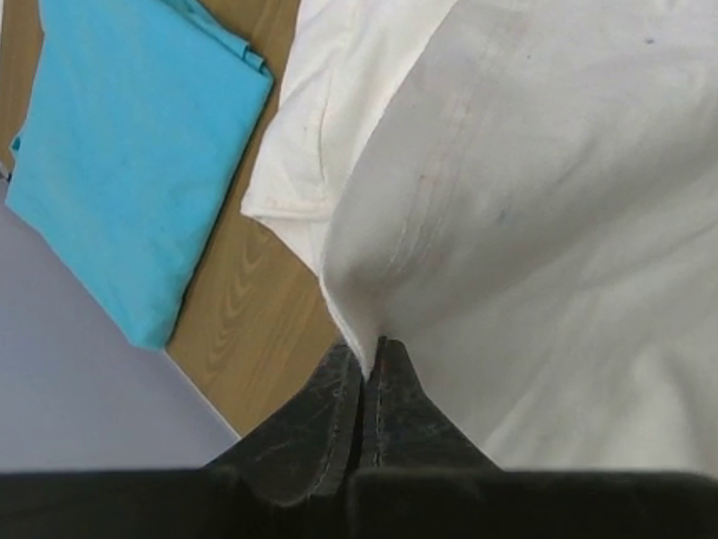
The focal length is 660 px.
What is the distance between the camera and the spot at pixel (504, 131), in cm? About 20 centimetres.
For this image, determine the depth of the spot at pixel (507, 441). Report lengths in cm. Approximately 22 centimetres.
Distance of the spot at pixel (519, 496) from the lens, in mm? Estimated at 32 millimetres.
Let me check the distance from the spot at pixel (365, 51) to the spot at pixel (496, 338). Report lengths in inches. I get 7 inches.
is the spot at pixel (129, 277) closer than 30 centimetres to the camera No.
